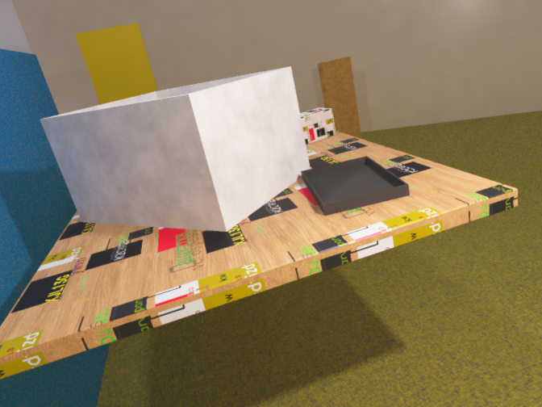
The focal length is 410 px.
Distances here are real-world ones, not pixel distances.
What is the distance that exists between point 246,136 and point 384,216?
0.27 m

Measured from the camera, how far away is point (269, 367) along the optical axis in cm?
135.4

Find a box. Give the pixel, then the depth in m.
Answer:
(318, 124), 1.153 m

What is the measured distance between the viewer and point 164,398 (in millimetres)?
1336

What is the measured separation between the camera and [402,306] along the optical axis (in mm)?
1483

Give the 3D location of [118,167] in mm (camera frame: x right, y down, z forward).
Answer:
(-272, -64, 758)

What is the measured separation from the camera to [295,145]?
33.28 inches

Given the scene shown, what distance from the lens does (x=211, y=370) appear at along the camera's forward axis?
1406 millimetres

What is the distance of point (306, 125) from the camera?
1.14 m

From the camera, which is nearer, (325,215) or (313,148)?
(325,215)

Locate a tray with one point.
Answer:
(352, 184)

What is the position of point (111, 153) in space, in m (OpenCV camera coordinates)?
(-0.281, -0.090, 0.751)

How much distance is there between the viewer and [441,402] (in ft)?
3.52

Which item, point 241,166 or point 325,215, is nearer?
point 325,215

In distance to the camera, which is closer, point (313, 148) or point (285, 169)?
point (285, 169)

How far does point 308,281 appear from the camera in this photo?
179.2 cm

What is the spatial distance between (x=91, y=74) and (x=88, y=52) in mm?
104

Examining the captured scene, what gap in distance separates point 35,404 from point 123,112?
30.54 inches

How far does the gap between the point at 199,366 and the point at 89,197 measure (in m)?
0.83
